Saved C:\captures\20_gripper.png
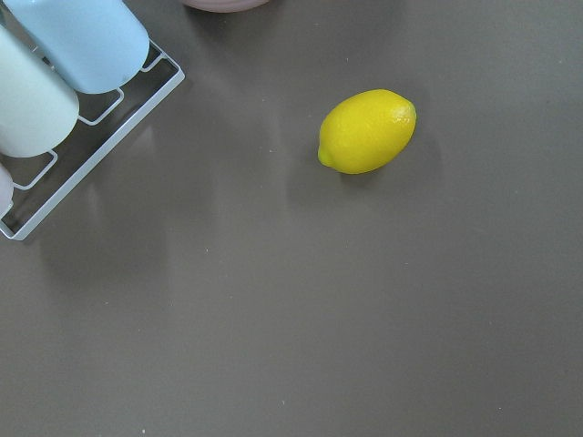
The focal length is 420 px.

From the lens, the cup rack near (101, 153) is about 40 centimeters away.
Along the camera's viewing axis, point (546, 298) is 36 centimeters out.
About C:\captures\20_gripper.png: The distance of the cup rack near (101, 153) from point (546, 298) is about 42 centimeters.
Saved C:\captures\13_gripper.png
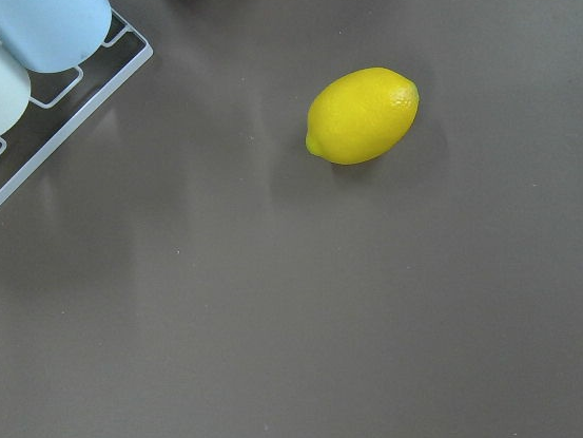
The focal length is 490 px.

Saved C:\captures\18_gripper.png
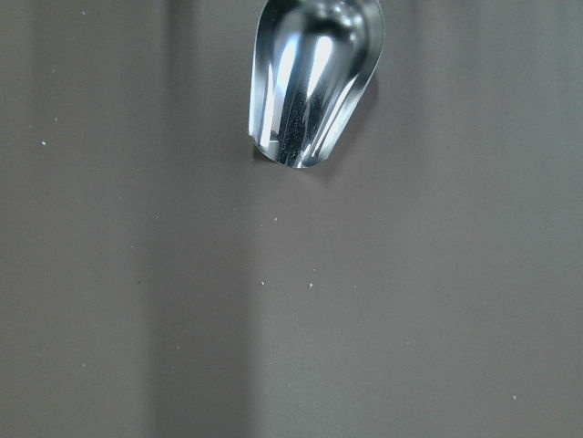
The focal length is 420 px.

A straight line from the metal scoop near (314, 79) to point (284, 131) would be 5 centimeters long.
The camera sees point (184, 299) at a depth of 36 centimeters.
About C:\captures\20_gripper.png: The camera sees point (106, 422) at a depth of 37 centimeters.
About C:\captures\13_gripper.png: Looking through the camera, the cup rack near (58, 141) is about 40 centimeters away.
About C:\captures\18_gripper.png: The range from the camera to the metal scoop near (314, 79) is 33 centimeters.
